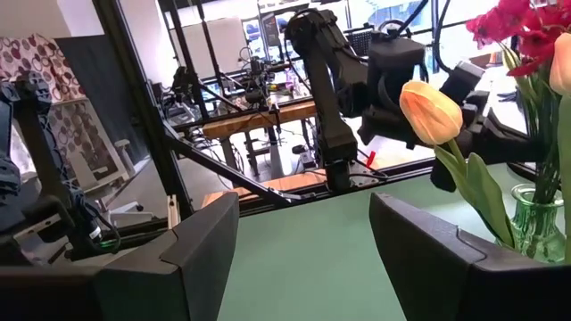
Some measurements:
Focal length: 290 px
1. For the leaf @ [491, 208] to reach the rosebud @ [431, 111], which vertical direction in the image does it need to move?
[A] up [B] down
[A]
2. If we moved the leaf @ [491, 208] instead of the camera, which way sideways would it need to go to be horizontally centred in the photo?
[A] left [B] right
[A]
